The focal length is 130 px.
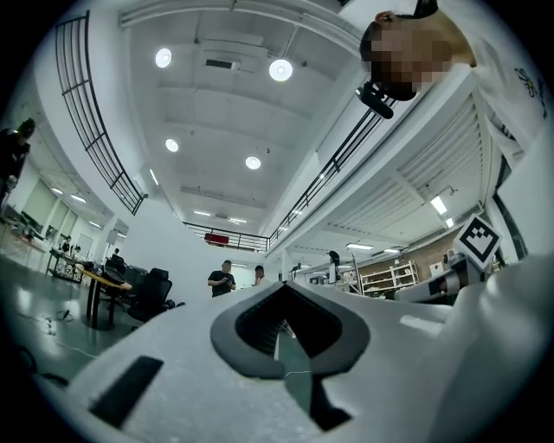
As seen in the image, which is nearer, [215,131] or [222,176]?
[215,131]

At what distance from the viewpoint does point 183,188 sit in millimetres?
6044

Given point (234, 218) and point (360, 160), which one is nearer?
point (360, 160)

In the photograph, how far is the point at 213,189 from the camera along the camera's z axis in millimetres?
6275

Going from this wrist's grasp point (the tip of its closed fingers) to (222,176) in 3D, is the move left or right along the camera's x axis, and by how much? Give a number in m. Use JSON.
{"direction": "left", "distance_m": 2.636}

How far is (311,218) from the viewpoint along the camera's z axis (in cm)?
279.6

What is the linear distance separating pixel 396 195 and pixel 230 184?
20.633 feet

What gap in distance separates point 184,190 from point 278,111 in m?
6.18

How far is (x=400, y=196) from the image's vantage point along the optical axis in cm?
198.4

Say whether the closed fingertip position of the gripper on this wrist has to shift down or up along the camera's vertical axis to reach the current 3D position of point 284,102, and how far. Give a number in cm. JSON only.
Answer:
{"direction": "up", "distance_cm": 357.5}

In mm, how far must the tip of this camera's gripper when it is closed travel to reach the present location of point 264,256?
5646

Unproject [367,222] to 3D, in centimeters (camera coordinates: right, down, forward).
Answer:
(215.2, 7.3, 287.7)

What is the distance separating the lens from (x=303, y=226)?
3046 millimetres

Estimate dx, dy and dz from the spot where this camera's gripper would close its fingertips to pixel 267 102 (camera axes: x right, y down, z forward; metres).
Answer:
(-0.374, -3.585, 3.025)

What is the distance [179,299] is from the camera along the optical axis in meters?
2.82

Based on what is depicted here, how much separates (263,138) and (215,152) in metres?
2.01

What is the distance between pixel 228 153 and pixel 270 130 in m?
1.89

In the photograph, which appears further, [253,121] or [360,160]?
[253,121]

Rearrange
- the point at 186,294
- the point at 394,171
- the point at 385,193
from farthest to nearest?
the point at 186,294 > the point at 385,193 > the point at 394,171

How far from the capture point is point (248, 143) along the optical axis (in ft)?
14.14

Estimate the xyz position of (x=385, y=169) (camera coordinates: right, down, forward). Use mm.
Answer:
(1389, -669, 1383)

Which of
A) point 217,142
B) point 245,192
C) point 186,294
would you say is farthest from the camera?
point 245,192

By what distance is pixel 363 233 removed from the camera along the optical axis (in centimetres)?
334.8

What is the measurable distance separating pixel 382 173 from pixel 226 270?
2934mm

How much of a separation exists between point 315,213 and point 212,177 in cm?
524.1

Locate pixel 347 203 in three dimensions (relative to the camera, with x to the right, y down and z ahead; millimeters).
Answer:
(1125, -269, 2034)

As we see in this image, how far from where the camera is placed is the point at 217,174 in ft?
17.95
